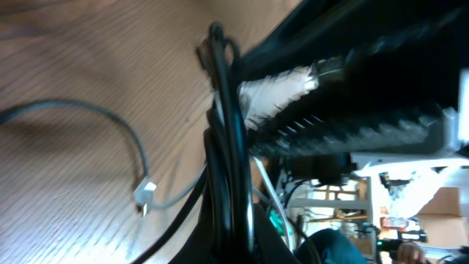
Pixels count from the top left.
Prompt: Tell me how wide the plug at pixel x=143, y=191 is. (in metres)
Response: 0.022 m

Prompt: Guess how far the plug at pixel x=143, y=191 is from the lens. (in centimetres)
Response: 26.3 cm

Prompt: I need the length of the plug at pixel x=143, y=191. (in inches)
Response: 1.4 in

